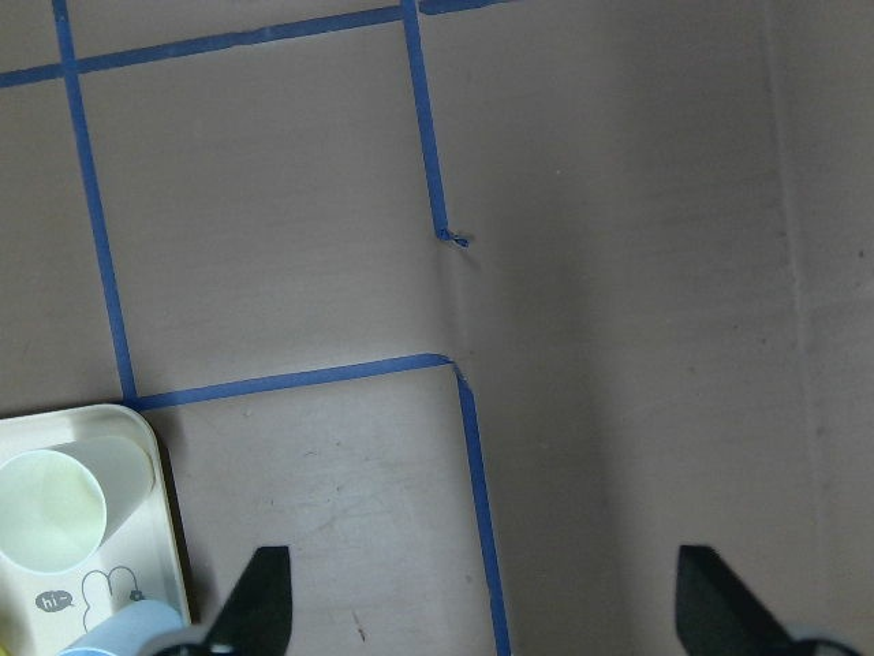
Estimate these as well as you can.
<question>How far forward along the gripper's axis does the green cup located at x=49, y=504 sit relative to the gripper's fingertips (cm)?</question>
<answer>27</answer>
<question>Is the green cup located at x=49, y=504 leftward or rightward of the gripper?</question>
<answer>left</answer>
